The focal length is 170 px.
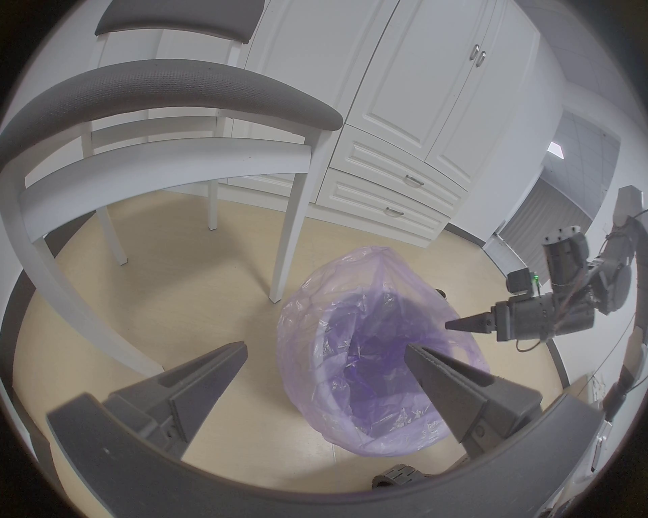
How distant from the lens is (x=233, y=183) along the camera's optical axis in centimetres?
66.6

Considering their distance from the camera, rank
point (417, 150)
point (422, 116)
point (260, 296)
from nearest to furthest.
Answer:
point (260, 296)
point (422, 116)
point (417, 150)

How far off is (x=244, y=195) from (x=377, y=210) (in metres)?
0.637

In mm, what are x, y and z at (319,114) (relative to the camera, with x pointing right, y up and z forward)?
(-4, 155, 154)

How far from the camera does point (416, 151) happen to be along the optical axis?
0.628 metres

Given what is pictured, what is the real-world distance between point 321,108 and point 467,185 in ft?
3.331

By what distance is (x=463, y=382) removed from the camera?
0.047m

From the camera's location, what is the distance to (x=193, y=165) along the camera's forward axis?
113mm

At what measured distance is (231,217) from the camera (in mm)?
657

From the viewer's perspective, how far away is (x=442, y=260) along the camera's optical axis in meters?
1.045

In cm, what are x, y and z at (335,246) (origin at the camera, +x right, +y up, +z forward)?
(5.5, 6.0, 74.8)

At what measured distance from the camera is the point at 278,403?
288 millimetres

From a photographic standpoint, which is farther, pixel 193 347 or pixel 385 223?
pixel 385 223

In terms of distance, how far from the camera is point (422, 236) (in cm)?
97.9

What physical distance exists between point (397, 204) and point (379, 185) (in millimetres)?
151

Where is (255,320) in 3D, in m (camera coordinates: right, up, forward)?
(-0.168, -0.151, 0.405)

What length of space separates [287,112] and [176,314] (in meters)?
0.464

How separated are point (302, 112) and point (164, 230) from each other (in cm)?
64.8

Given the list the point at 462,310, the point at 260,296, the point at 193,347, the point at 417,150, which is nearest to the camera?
the point at 193,347

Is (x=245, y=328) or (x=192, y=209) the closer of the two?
(x=245, y=328)

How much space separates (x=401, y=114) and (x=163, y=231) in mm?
991

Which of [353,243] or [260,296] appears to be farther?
[353,243]

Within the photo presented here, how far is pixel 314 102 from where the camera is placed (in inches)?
5.71
